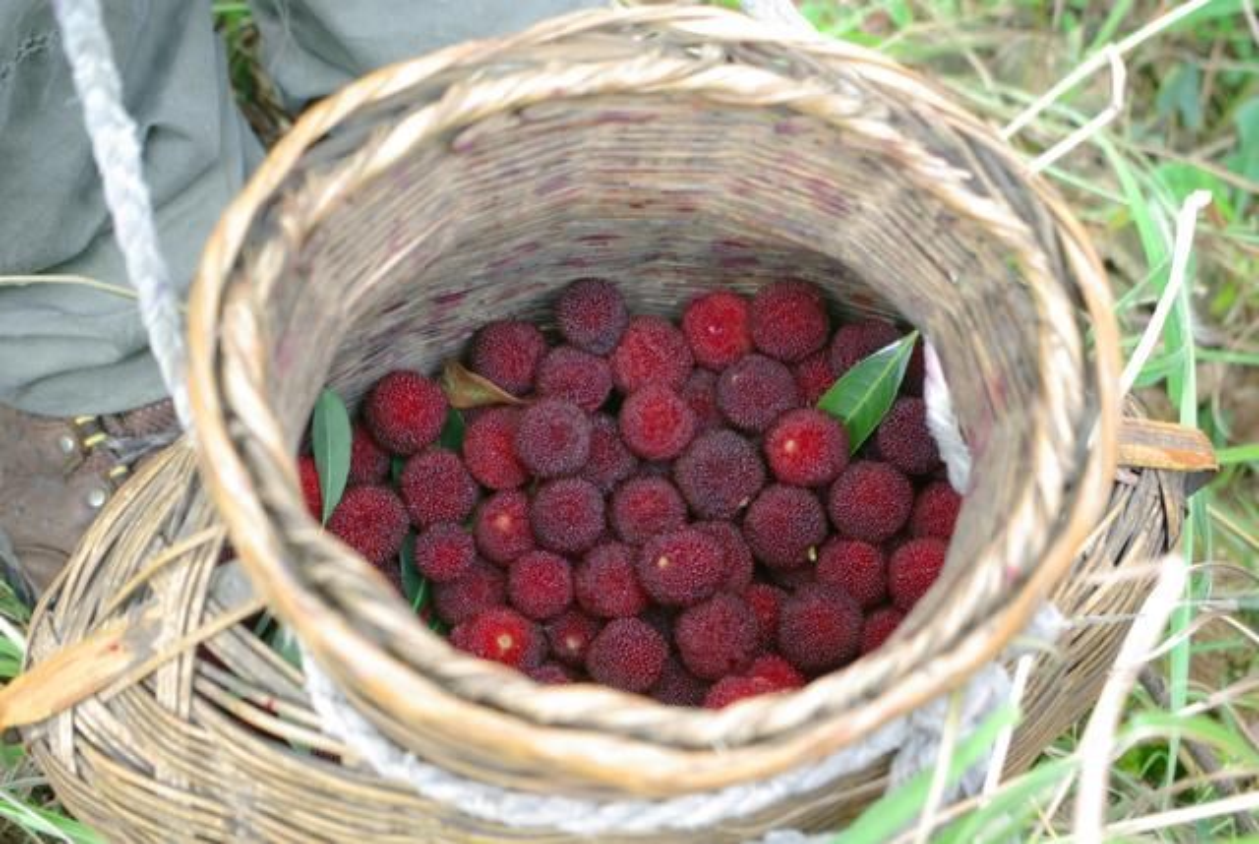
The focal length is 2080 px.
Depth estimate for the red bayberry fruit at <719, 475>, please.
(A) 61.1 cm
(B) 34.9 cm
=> A
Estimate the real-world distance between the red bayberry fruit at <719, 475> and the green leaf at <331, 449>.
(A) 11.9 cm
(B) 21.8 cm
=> A
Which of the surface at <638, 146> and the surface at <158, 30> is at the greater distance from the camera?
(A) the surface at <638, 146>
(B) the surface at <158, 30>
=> B
